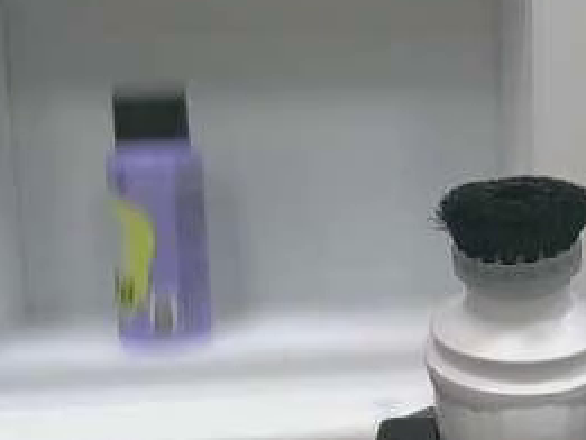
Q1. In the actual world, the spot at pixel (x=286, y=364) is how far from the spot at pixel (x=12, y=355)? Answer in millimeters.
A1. ~124 millimeters

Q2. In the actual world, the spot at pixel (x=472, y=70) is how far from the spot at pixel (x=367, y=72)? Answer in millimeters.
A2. ~58 millimeters

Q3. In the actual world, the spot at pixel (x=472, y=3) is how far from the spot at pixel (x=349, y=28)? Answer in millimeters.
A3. ~68 millimeters

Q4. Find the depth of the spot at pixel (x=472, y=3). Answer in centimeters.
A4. ~47.2 centimeters

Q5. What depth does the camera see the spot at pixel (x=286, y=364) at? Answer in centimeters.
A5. ~42.6 centimeters

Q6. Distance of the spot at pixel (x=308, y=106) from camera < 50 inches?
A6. Yep

